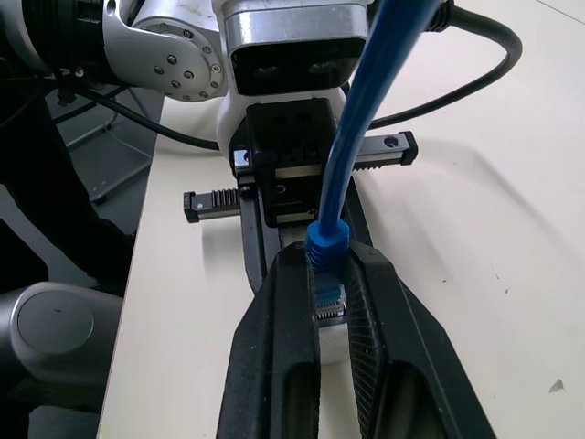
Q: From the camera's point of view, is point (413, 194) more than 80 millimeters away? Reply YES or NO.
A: YES
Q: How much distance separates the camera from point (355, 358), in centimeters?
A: About 7.5 centimeters
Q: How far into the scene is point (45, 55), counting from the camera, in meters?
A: About 0.205 meters
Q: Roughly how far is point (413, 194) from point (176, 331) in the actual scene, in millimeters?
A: About 139 millimeters
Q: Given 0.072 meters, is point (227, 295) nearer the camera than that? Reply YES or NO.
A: NO
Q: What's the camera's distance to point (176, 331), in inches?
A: About 6.1 inches
